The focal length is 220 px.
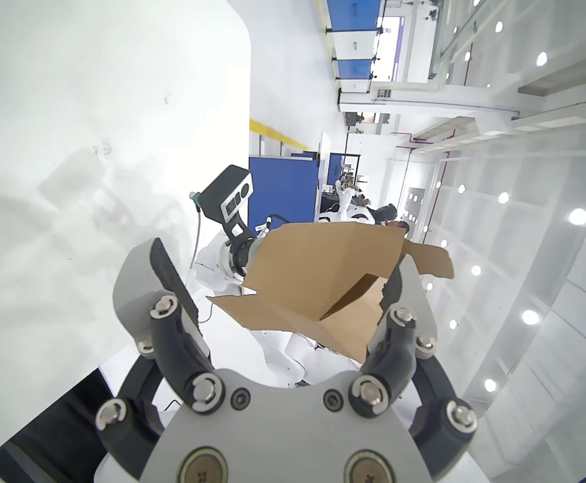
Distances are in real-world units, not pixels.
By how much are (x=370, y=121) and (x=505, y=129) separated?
3.66m

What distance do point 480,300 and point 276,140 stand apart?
231.01 inches

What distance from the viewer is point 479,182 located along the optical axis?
5527 millimetres

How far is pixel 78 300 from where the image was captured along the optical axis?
0.26 meters

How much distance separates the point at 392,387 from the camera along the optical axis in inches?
2.40

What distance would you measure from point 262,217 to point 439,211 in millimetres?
7756

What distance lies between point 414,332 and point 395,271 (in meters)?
0.04

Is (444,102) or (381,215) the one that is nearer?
(381,215)

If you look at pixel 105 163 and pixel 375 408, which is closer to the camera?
pixel 375 408

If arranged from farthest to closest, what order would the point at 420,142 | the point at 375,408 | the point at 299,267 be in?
the point at 420,142
the point at 299,267
the point at 375,408

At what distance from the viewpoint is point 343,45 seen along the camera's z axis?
4.28m

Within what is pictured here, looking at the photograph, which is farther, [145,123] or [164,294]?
[145,123]

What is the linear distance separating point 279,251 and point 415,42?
8.38m

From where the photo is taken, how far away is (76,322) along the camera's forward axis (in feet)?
0.83

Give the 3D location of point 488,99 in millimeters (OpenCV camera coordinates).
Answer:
(4701, -3444, 4631)

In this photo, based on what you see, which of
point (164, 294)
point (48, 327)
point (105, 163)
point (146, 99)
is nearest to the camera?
point (164, 294)

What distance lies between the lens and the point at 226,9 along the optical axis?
41.0 cm

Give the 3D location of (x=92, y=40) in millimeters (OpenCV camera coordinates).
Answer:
(-215, -231, 214)

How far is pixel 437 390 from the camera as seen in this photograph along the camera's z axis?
2.70 inches

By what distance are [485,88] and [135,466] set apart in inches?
306.64

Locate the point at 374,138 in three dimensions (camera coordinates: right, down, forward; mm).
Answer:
(2971, -3643, 7159)

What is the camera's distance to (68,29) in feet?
0.62

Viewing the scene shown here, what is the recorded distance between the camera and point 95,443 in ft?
1.82
